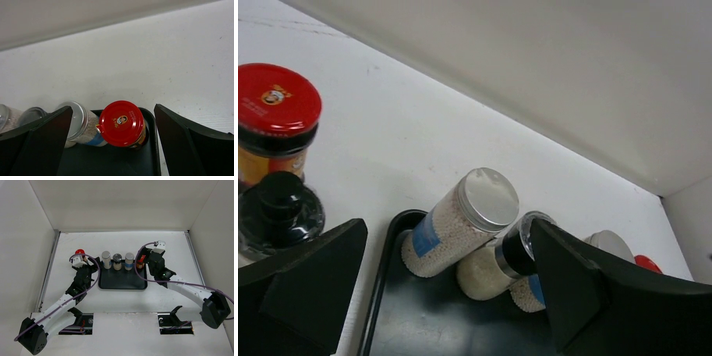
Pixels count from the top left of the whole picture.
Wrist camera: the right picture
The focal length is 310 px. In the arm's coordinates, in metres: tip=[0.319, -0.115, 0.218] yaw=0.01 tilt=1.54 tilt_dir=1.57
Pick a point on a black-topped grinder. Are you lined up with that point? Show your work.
Black-topped grinder: pixel (277, 215)
Spot straight below the gripper: (341, 321)
Offset right in the image ≈ -0.077 m
Offset up in the image ≈ 0.025 m
Image right, in the arm's axes = (cos(yaw), sin(yaw)) = (cos(0.01), sin(0.01)) = (1.000, 0.010)
Image up, in the arm's axes = (-sin(yaw), cos(yaw)) = (-0.010, 1.000)
Move = offset right × image right + offset up × image up = -0.077 × (1.000, 0.010) + 0.025 × (-0.010, 1.000) = (-0.077, 0.024) m
New position = tip + move = (0.319, -0.115) + (-0.077, 0.024) = (0.242, -0.091) m
Distance to move = √((-0.077)² + 0.024²) = 0.081 m
Lined up (within 0.02 m)? 0.081 ≥ 0.02, so no
